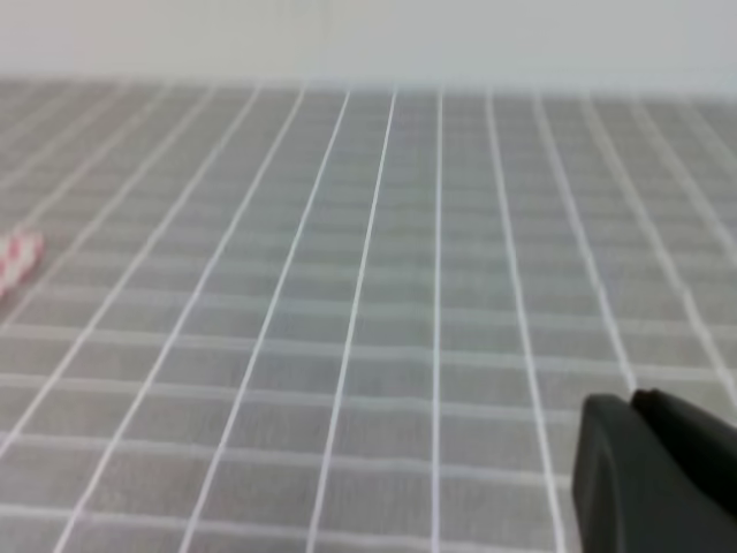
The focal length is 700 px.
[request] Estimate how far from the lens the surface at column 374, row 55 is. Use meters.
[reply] 0.729
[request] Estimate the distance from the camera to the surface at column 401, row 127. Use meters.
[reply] 0.626
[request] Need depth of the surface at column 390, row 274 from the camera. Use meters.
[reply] 0.430
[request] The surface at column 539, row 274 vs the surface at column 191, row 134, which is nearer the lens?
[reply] surface at column 539, row 274
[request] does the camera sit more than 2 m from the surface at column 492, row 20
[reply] No
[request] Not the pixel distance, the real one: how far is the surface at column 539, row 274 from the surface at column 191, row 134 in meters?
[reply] 0.338
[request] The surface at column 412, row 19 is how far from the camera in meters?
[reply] 0.708
